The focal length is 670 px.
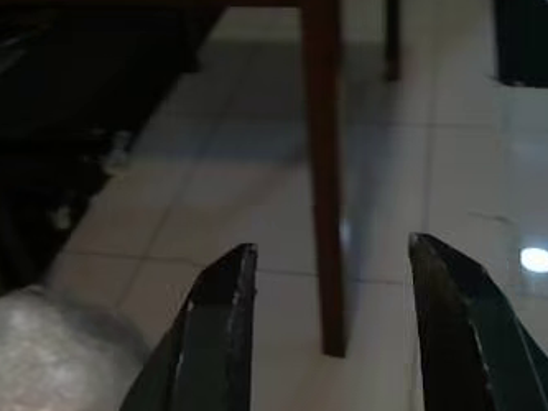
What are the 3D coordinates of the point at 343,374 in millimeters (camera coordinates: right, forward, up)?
(113, 1121, -277)

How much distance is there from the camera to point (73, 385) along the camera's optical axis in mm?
839

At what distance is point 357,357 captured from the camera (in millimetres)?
1145

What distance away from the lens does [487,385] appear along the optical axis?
0.252ft

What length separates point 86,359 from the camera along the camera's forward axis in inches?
34.05

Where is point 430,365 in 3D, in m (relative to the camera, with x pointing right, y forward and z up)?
(0.023, 0.099, -0.023)

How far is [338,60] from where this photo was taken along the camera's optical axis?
0.81m

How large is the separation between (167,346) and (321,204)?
2.797ft

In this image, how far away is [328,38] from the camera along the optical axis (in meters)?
0.78

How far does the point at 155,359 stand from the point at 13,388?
0.82m

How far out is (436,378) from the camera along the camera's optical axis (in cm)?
9.6

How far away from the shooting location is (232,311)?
91mm

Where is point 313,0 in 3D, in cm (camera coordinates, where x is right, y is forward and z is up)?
(4.4, 75.0, 23.0)

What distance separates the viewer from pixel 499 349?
0.08 meters
